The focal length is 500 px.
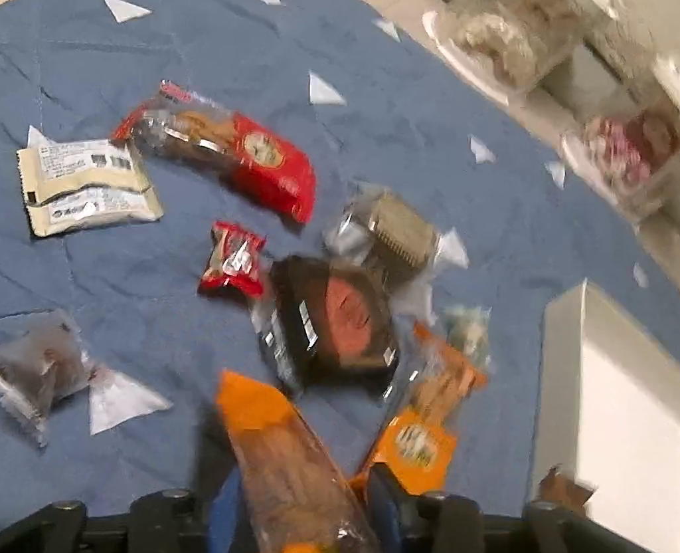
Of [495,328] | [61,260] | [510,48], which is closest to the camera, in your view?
[61,260]

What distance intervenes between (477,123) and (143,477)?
1.617 ft

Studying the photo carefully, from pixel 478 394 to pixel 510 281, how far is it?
0.13m

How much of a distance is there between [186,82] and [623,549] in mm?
357

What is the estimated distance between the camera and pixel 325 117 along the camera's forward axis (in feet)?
1.29

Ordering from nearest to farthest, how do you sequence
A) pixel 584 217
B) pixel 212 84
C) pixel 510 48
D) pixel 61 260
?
pixel 61 260
pixel 212 84
pixel 584 217
pixel 510 48

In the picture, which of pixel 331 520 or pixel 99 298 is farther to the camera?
pixel 99 298

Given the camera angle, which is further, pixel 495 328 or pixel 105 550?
pixel 495 328

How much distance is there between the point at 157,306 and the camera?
24.3 cm

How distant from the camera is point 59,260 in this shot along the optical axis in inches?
8.66

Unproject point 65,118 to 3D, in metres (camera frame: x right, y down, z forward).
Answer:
(-0.163, -0.103, 0.258)

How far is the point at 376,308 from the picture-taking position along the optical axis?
30.0 cm

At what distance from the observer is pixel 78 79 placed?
0.28m

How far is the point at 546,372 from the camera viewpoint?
0.39 m

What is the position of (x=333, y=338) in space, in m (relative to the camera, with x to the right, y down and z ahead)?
(-0.004, 0.033, 0.265)

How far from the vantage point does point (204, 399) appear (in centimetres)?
23.3

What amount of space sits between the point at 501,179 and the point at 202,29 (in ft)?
1.06

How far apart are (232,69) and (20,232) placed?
0.700ft

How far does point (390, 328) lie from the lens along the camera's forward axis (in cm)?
29.9

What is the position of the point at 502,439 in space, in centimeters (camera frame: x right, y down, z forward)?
(12.2, 11.6, 33.7)

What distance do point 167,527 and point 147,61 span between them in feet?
1.08

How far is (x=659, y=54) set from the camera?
0.69 m
